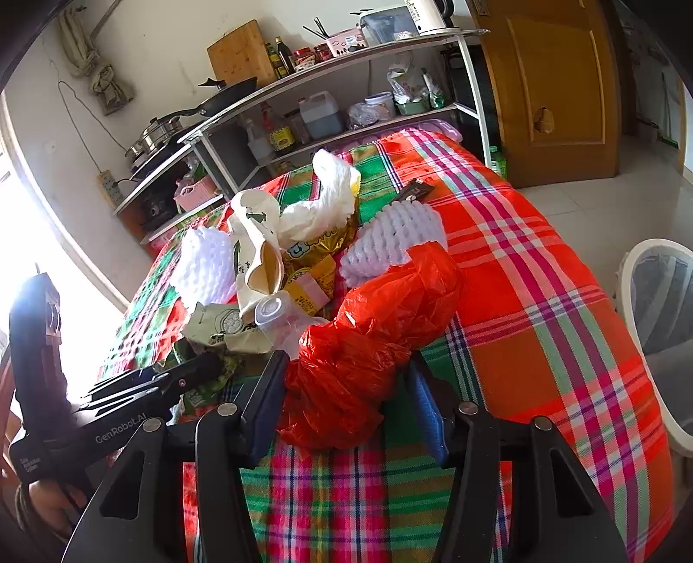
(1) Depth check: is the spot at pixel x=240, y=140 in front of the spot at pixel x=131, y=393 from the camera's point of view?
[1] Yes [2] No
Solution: 2
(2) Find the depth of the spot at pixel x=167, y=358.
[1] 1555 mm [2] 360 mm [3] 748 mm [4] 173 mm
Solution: 4
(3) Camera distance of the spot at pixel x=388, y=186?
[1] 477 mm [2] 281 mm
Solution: 2
